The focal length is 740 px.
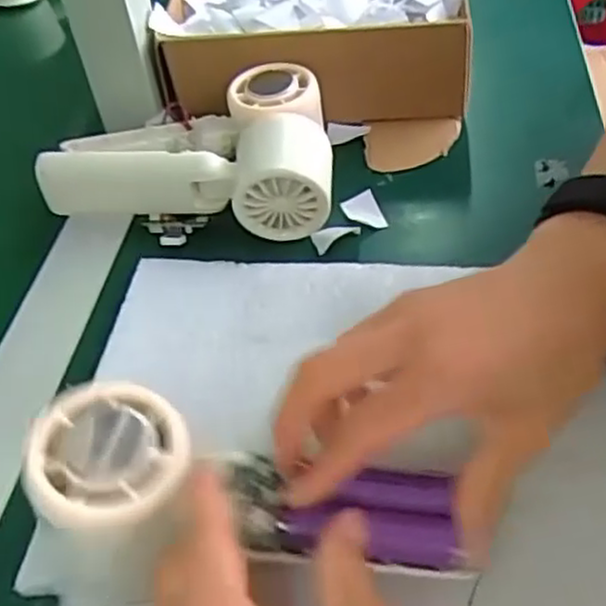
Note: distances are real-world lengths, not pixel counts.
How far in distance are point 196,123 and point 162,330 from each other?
0.159 metres

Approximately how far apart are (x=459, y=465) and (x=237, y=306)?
0.468 ft

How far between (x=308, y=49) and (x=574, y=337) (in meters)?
0.262

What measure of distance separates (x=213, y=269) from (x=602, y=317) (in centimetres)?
20.6

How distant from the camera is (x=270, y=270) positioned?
39.9cm

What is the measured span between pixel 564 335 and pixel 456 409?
0.053m

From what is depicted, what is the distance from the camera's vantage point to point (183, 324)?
0.379 m

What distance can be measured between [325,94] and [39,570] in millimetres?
313

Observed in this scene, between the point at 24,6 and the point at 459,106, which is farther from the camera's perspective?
the point at 24,6

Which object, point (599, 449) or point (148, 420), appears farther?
point (599, 449)

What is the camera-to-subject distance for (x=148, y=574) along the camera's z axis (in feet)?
0.979

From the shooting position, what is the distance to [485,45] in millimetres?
574

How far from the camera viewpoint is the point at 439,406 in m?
0.262

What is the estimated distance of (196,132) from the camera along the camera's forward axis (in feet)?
1.501

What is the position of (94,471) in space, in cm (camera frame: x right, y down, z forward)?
(-7.3, 5.8, 27.0)

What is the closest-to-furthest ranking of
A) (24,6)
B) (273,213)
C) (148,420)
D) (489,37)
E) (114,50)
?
(148,420)
(273,213)
(114,50)
(489,37)
(24,6)

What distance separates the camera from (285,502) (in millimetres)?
280

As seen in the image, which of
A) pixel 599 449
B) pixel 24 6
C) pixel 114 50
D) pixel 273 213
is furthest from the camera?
pixel 24 6

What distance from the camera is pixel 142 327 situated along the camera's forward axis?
1.236ft

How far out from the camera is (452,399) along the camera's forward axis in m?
0.262

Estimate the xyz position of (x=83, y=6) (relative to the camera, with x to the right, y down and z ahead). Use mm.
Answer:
(-132, -179, 437)

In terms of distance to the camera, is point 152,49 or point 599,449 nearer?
point 599,449

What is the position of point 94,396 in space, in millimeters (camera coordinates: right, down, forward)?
(-79, 35, 290)
